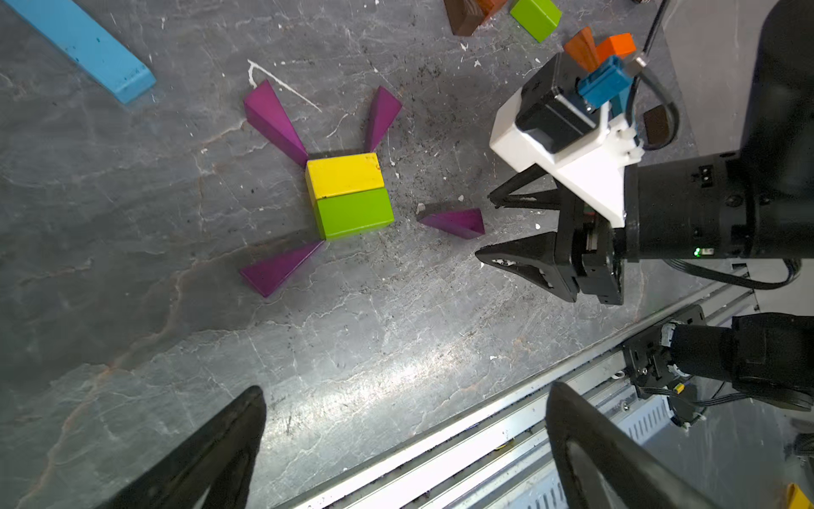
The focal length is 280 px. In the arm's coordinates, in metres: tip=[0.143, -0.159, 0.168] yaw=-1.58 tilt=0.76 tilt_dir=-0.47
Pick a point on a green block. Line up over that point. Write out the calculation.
Green block: at (354, 212)
Going straight down, the gripper lands at: (332, 344)
Offset right in the image ≈ 0.008 m
Offset up in the image ≈ 0.099 m
Image right, in the arm's axes = (cos(yaw), sin(yaw)) = (cos(-1.58), sin(-1.58)) = (-0.009, -1.000)
Image up, in the arm's axes = (-sin(yaw), cos(yaw)) = (1.000, -0.009)
Move = offset right * image right + offset up * image up = 0.008 * (-0.009, -1.000) + 0.099 * (1.000, -0.009) = (0.099, -0.009) m
Goal = tip + move = (0.143, -0.159) + (0.099, -0.009) = (0.242, -0.168) m
Length of the move = sqrt(0.099^2 + (-0.009)^2) = 0.099 m
Lined up before the move (within 0.02 m)? 0.099 >= 0.02, so no
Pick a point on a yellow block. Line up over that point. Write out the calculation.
Yellow block: at (345, 174)
Going straight down, the gripper lands at: (332, 344)
Offset right in the image ≈ 0.000 m
Offset up in the image ≈ 0.128 m
Image right, in the arm's axes = (cos(yaw), sin(yaw)) = (cos(-1.58), sin(-1.58)) = (-0.009, -1.000)
Image up, in the arm's axes = (-sin(yaw), cos(yaw)) = (1.000, -0.009)
Move = offset right * image right + offset up * image up = 0.000 * (-0.009, -1.000) + 0.128 * (1.000, -0.009) = (0.128, -0.001) m
Goal = tip + move = (0.143, -0.159) + (0.128, -0.001) = (0.271, -0.160) m
Length of the move = sqrt(0.128^2 + (-0.001)^2) = 0.128 m
Lined up before the move (within 0.02 m)? 0.128 >= 0.02, so no
